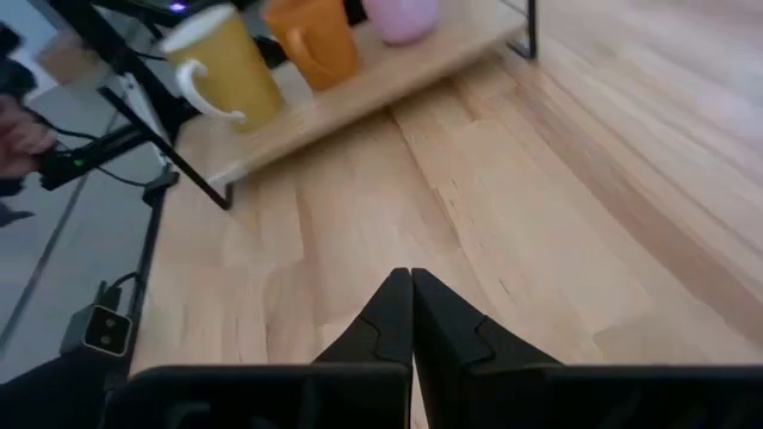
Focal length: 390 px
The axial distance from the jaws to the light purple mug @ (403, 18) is 39.2 cm.
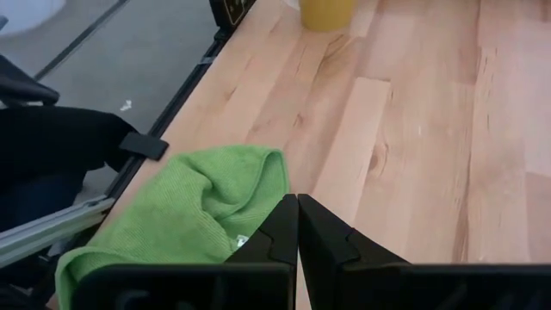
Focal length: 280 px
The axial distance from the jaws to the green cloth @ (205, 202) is 13.1 cm.
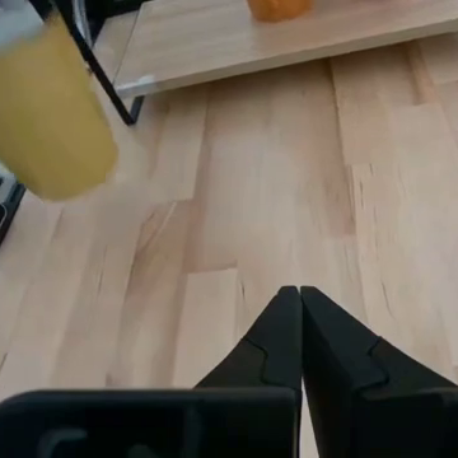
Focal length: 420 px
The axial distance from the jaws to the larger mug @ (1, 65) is 16.2 cm.
